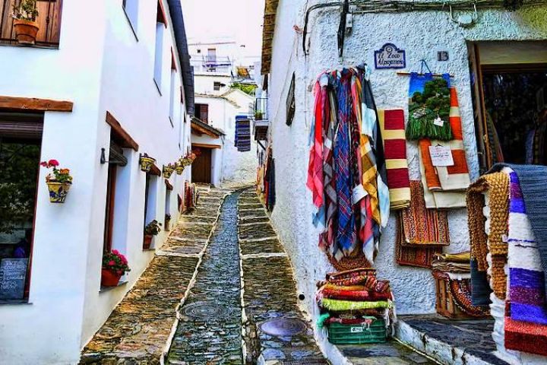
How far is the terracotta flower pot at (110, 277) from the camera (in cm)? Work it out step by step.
Edges: (101, 275), (121, 275)
Real span ≈ 25.6 cm
Span in the image = 121 - 101 = 20 px
Focal length ≈ 380 px
Distance from the camera = focal length · real span / span in the image = 380 · 25.6 / 20 = 486.4 cm
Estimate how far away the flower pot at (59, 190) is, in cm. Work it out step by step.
Edges: (46, 184), (71, 184)
Real span ≈ 25.5 cm
Span in the image = 71 - 46 = 25 px
Distance from the camera = focal length · real span / span in the image = 380 · 25.5 / 25 = 387.6 cm
